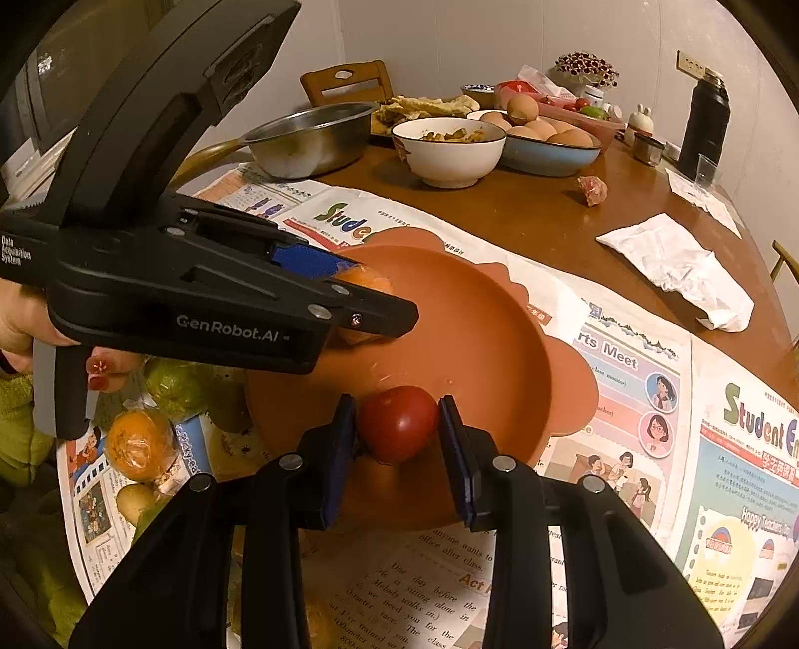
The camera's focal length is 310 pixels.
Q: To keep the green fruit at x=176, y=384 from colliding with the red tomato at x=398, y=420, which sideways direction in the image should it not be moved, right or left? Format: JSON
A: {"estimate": "right"}
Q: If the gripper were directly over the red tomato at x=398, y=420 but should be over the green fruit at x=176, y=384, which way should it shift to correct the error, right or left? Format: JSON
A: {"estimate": "left"}
